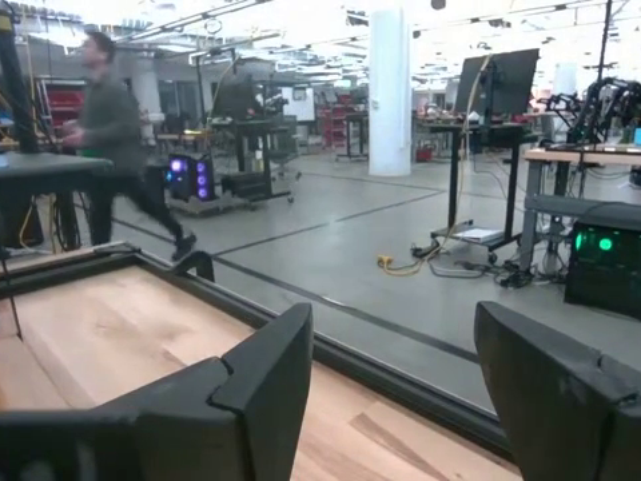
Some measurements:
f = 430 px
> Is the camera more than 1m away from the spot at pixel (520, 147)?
yes
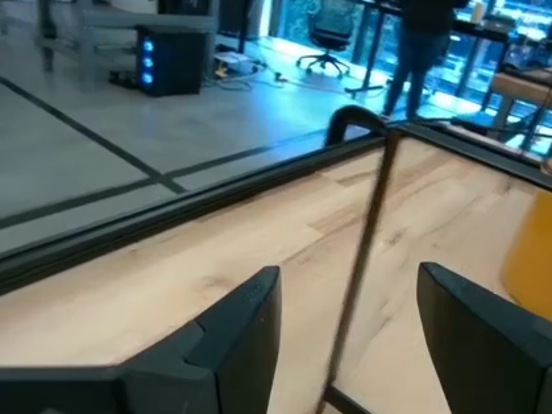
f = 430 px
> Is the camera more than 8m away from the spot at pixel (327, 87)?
no
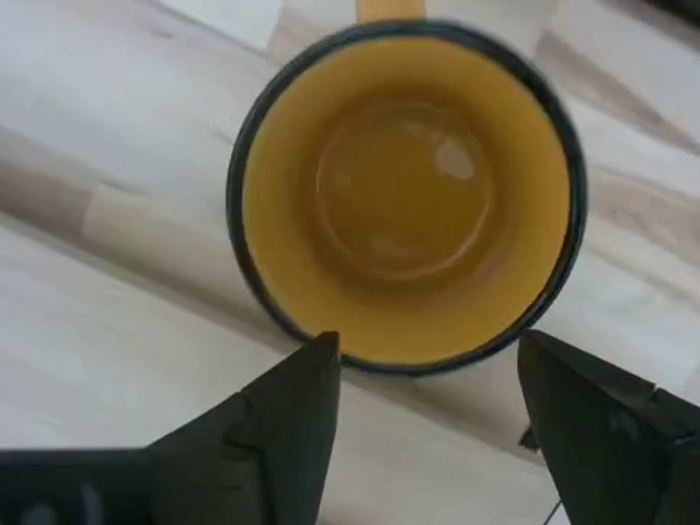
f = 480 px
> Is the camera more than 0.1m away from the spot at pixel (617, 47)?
yes
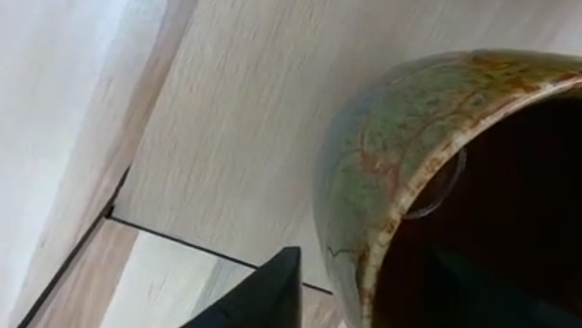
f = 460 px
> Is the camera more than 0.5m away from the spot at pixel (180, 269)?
no
